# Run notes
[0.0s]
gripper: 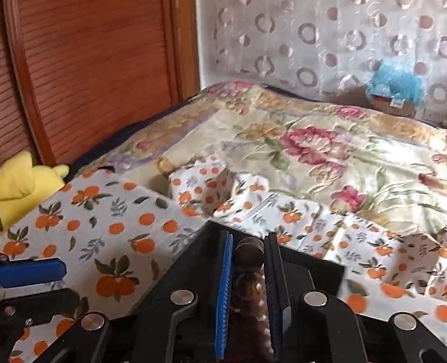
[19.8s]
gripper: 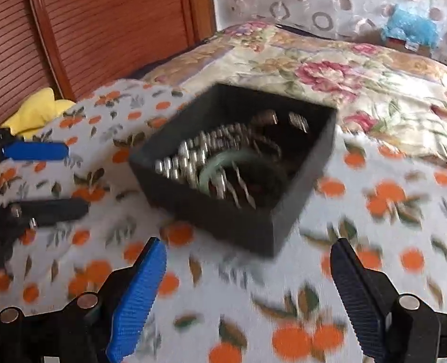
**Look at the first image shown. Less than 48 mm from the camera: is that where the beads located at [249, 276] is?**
No.

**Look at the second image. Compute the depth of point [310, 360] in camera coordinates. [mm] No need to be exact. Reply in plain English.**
The scene depth at point [310, 360] is 148 mm.

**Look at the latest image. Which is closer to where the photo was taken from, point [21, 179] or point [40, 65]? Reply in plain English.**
Of point [21, 179] and point [40, 65], the one in front from the camera's view is point [21, 179].

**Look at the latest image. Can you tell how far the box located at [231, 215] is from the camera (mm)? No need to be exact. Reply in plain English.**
Looking through the camera, the box located at [231, 215] is about 182 mm away.

